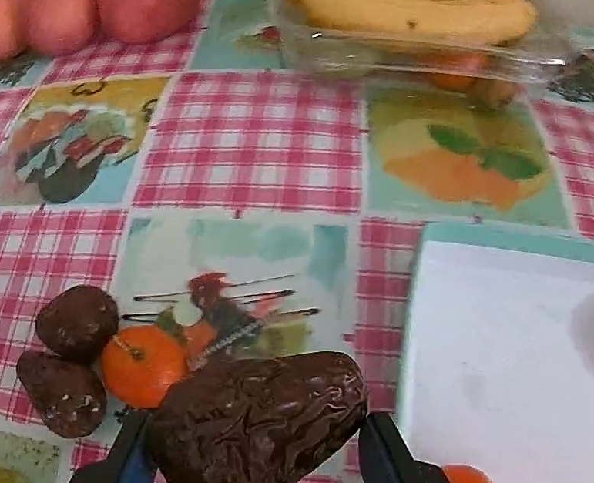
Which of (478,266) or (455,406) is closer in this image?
(455,406)

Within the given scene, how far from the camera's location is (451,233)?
0.203 m

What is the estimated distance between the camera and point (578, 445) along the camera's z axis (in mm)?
172

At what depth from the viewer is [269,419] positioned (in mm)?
101

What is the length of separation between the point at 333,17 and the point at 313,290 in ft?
0.488

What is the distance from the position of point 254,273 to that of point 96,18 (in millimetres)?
269

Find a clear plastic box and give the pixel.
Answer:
(419, 62)

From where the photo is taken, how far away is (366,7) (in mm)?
237

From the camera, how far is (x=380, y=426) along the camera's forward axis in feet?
0.344

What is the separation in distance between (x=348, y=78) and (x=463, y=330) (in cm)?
18.1

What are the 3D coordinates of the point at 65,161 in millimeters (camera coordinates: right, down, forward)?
(-144, -54, 271)

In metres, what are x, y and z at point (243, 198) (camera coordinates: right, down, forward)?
(-0.028, -0.023, 0.245)

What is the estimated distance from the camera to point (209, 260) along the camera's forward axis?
231mm

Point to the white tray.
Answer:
(427,269)

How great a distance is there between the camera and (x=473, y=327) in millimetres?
203

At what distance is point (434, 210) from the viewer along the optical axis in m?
0.236

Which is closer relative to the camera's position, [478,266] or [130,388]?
[130,388]

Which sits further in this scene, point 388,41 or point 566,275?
point 388,41

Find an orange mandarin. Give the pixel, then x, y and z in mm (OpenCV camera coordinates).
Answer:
(145,362), at (-61, 48, 180)

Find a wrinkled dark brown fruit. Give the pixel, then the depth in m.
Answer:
(257, 439), 0.098 m

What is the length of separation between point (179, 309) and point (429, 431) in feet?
0.419
